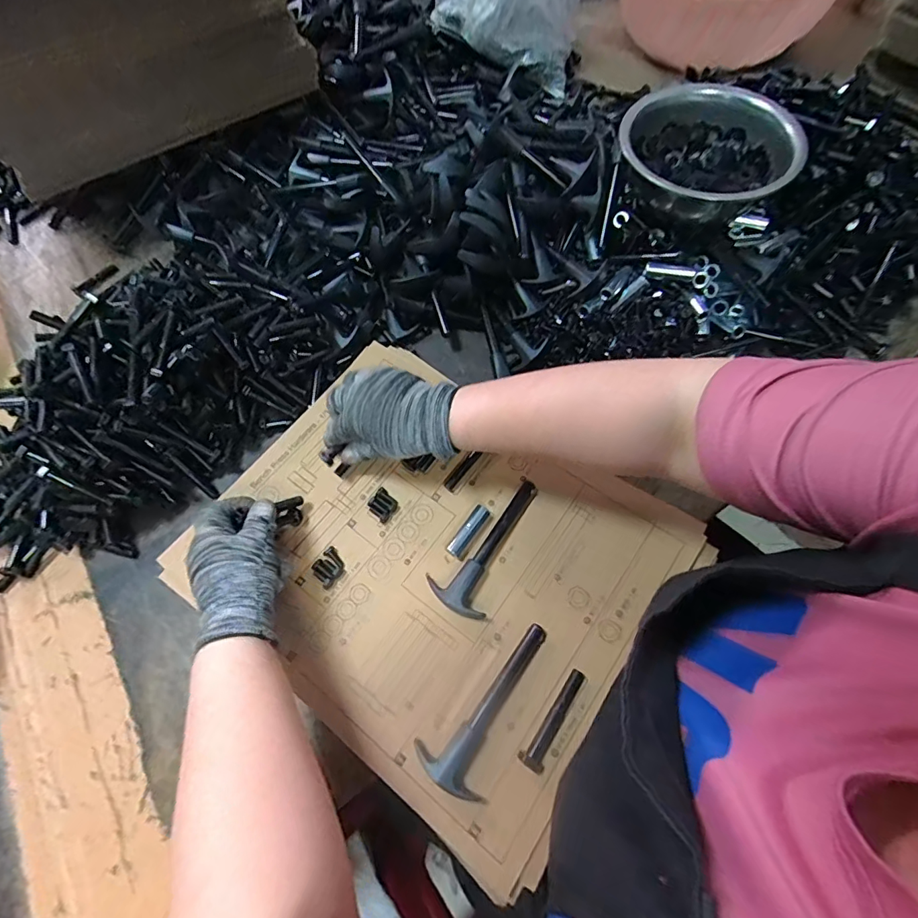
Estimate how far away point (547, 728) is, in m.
0.343
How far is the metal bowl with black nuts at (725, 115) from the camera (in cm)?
49.1
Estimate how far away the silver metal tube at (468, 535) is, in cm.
41.5
